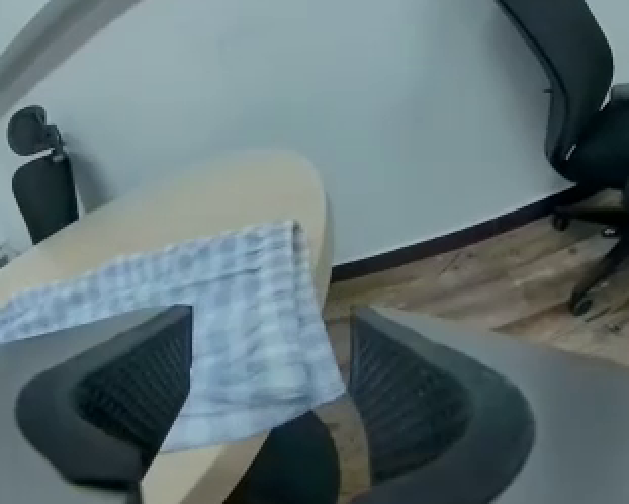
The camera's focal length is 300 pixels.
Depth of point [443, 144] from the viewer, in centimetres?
Depth: 96.8 cm.
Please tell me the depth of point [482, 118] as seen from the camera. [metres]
The camera is 0.906 m from point [482, 118].
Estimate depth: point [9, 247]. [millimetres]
Its depth is about 1149 mm.
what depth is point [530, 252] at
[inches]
Roughly 41.3 in from the viewpoint.
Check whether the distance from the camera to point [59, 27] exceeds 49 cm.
Yes
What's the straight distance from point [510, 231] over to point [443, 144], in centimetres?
It's about 47.5 cm.
